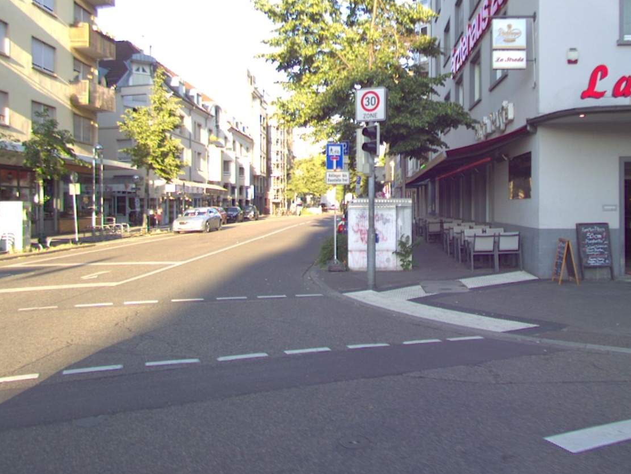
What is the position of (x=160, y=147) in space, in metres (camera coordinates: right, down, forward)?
(-8.56, -4.87, 32.24)

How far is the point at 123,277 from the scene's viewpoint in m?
12.8

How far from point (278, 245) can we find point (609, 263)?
13.3 m

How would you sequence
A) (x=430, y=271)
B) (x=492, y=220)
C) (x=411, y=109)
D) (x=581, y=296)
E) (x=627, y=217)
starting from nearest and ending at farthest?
(x=581, y=296), (x=627, y=217), (x=430, y=271), (x=411, y=109), (x=492, y=220)

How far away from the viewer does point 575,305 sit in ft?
29.3

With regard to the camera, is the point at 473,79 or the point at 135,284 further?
the point at 473,79

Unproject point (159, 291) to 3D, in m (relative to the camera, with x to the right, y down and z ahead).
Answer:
(-2.85, 0.97, 10.84)

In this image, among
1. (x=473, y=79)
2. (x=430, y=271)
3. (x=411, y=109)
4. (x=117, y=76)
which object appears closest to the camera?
(x=430, y=271)

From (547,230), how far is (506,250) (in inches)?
50.7

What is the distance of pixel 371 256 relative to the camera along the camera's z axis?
1318cm

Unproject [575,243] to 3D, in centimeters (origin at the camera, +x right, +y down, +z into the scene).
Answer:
(533, 13, 1133)

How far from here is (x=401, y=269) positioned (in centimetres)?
1316

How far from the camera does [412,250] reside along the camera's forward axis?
42.7 feet

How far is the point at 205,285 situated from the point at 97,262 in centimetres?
643

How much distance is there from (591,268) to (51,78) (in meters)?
28.1

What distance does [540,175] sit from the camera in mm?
11471

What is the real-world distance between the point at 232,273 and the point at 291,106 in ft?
16.3

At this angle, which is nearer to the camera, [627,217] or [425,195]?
[627,217]

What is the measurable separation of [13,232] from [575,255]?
56.2 ft

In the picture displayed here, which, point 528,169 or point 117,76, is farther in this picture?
point 117,76

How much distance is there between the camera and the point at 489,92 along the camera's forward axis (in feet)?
53.1

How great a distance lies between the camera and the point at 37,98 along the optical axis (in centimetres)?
2880

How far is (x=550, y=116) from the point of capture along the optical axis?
36.8 feet
